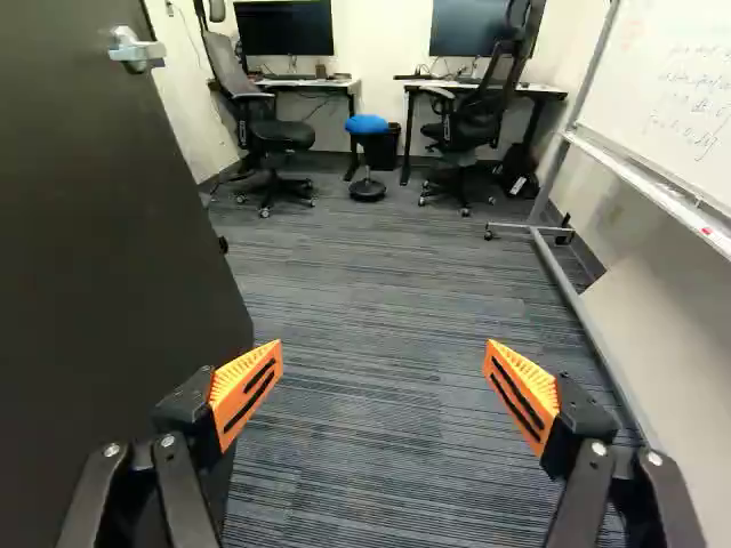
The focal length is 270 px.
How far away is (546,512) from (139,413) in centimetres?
106.7

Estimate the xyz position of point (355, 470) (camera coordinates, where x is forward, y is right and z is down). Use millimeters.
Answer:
(852, -61, 584)

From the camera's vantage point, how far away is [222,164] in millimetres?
2609

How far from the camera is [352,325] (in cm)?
128.6

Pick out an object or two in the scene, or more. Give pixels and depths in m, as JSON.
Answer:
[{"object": "dark door", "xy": [109, 263], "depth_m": 0.458}, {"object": "blue stool", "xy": [366, 127], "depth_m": 1.899}]

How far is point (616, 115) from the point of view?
107.1cm

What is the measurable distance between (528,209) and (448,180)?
71.1 cm

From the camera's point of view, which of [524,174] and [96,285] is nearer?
[96,285]

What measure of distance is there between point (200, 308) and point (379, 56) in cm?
269.4

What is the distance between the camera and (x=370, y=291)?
146.5 centimetres

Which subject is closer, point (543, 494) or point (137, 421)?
point (137, 421)

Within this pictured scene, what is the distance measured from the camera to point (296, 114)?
9.234ft

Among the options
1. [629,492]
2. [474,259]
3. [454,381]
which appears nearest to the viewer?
[629,492]

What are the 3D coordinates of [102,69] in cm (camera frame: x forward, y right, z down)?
(46.5, -49.0, -39.1)

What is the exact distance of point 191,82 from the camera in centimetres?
214.0

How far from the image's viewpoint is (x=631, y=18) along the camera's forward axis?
1.003 meters

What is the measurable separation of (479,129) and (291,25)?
1.785m

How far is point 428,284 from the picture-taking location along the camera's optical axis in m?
1.512
